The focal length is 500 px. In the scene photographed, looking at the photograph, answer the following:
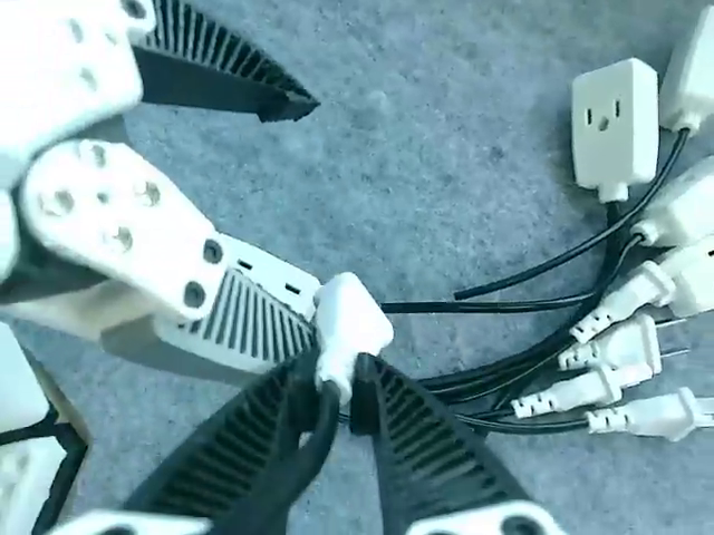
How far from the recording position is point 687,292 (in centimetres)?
19.9

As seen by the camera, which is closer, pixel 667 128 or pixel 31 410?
pixel 31 410

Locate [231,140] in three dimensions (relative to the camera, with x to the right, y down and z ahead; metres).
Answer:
(-0.060, -0.056, 0.222)

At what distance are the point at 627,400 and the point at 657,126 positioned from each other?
0.378ft

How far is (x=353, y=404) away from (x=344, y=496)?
0.298 feet

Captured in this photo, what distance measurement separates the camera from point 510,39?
0.23 metres

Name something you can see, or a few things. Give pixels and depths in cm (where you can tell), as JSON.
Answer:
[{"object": "white outlet block", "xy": [266, 280]}, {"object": "white plug", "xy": [351, 321], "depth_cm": 14.0}]

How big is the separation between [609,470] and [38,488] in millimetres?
214

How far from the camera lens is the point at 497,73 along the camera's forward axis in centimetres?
22.9

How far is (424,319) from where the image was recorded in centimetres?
20.5

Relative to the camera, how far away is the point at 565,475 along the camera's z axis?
0.19 meters

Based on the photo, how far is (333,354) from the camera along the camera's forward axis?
0.13 m

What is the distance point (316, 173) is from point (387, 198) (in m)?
0.03

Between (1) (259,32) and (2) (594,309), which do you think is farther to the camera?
(1) (259,32)

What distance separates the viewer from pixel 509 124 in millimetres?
223

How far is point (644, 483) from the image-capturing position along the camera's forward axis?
0.19 metres

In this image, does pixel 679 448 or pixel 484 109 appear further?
pixel 484 109

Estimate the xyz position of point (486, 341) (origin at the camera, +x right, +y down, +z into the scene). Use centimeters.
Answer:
(4.8, 3.0, 20.3)
